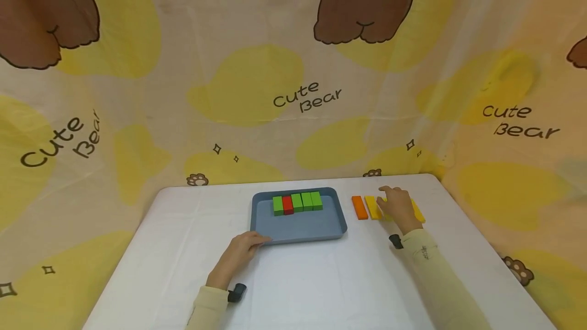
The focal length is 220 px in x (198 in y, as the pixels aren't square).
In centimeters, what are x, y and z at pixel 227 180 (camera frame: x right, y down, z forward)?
(-25.7, 6.5, 79.7)

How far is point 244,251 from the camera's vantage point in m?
0.505

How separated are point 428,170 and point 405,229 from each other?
1.401 ft

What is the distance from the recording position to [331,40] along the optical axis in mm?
487

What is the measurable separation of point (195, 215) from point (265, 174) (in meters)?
0.273

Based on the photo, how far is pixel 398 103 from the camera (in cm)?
62.3

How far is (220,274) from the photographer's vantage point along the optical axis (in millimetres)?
469

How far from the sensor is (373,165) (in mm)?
782

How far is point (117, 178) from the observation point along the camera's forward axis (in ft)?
1.848

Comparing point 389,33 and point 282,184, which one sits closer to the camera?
point 389,33

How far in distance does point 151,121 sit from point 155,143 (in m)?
0.080

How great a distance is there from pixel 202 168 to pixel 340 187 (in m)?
0.490

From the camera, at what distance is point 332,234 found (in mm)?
623

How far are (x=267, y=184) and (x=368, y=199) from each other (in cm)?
36.0

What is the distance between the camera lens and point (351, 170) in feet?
2.585

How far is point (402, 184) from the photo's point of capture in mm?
798

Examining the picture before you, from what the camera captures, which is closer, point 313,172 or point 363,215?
point 363,215

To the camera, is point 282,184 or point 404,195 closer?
point 404,195

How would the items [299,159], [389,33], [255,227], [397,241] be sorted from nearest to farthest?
[389,33], [397,241], [255,227], [299,159]

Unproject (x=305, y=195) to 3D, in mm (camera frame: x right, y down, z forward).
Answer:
(30, 112, 707)

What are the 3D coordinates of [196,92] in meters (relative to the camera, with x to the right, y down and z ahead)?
(-0.251, -0.202, 0.544)

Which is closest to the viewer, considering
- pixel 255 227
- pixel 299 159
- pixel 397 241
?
pixel 397 241

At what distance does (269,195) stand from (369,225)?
330 mm
